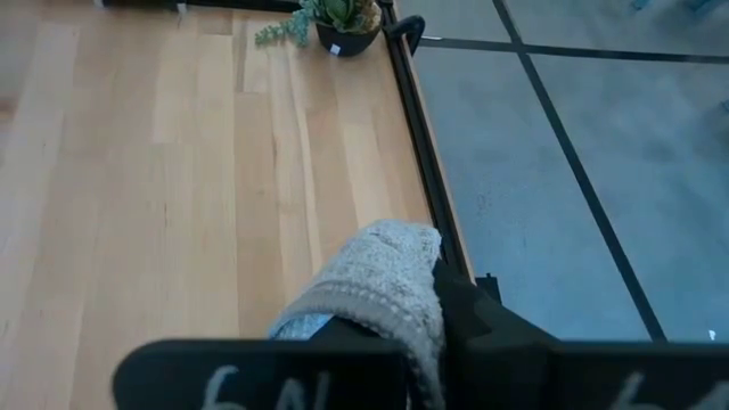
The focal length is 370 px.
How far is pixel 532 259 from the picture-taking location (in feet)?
4.876

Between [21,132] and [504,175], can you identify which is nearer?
[21,132]

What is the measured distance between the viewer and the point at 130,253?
38.0 cm

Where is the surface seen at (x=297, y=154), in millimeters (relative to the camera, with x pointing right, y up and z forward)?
(-87, 63, 478)

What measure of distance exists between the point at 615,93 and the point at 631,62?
39.6 cm

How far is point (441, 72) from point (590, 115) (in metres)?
0.861

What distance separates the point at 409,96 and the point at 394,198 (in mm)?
171

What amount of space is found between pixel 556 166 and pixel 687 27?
6.593 feet

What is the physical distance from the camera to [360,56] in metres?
0.582

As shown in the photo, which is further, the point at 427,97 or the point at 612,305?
the point at 427,97

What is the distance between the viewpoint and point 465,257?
0.450 meters

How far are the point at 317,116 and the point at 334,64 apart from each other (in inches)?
4.19

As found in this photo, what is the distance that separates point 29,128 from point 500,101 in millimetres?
1835

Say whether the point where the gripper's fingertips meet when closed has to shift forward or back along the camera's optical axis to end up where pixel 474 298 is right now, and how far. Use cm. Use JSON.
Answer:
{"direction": "back", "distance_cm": 3.8}

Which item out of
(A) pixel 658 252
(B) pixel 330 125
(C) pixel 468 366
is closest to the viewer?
(C) pixel 468 366

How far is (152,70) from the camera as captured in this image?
1.588ft

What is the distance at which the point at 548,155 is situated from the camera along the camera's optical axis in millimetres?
1764

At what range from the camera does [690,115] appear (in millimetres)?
2203

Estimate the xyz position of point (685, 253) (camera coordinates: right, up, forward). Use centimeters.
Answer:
(148.3, -23.1, 170.6)

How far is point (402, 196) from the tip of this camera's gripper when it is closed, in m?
0.379

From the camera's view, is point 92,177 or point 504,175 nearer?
point 92,177

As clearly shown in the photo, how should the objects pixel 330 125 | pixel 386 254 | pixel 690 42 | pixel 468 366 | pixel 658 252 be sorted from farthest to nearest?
pixel 690 42, pixel 658 252, pixel 330 125, pixel 386 254, pixel 468 366

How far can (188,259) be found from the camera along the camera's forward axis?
15.38 inches

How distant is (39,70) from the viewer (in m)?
0.446

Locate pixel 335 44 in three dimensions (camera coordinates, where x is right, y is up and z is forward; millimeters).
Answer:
(-44, 231, 539)

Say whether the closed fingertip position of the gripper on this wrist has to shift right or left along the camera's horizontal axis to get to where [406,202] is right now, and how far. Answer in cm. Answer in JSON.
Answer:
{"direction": "right", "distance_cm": 4.2}

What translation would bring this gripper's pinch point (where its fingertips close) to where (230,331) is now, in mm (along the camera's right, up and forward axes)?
(-145, -110, 261)
